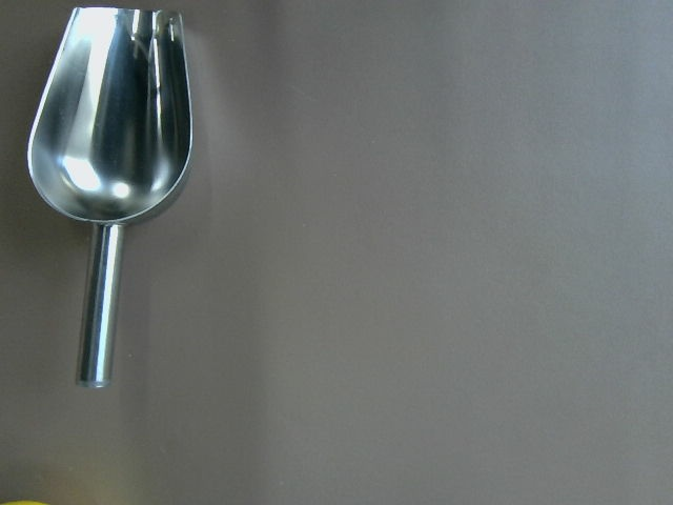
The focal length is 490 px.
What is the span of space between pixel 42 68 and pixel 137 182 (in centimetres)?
10.2

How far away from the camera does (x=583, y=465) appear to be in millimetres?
331

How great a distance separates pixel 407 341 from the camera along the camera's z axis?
1.077 feet

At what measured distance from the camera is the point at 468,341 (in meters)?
0.328

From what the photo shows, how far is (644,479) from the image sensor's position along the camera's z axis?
0.331 meters

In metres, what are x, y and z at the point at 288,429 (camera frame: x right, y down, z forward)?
(-0.034, 0.122, 0.332)

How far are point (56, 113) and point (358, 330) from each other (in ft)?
0.778

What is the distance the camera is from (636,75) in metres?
0.317

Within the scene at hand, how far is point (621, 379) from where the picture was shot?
1.075 feet

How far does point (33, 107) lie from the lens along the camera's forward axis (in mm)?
324

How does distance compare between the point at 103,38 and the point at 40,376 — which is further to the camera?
the point at 40,376

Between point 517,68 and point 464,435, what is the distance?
0.810 feet

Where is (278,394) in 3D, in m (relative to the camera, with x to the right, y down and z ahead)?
(-0.041, 0.097, 0.331)

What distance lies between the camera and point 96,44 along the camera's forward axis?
0.310m

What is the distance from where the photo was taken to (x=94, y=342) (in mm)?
290

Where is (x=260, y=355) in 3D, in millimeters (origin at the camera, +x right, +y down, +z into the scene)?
(-53, 71, 330)

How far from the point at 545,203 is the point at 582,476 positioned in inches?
7.39

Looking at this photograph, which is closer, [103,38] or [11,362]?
[103,38]

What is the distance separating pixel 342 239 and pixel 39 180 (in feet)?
0.623

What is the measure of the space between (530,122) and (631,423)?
214mm
